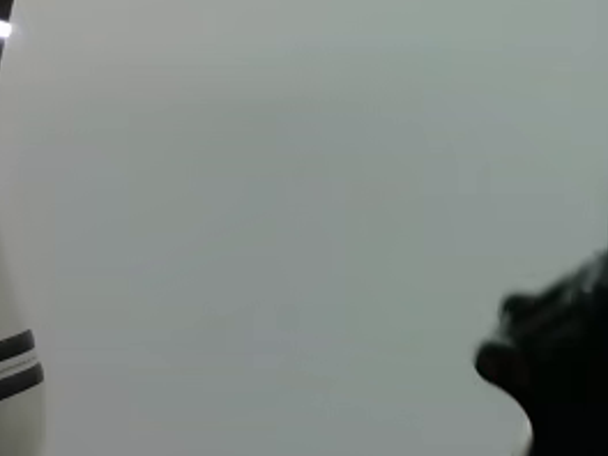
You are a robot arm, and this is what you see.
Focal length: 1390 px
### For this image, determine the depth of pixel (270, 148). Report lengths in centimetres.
80.3 centimetres

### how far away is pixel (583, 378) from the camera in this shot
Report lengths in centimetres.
45.1 centimetres

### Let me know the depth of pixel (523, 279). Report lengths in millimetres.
776 millimetres

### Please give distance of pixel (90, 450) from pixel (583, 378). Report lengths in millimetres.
377 millimetres

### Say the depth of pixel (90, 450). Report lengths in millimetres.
760 millimetres

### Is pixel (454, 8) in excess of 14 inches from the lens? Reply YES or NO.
YES

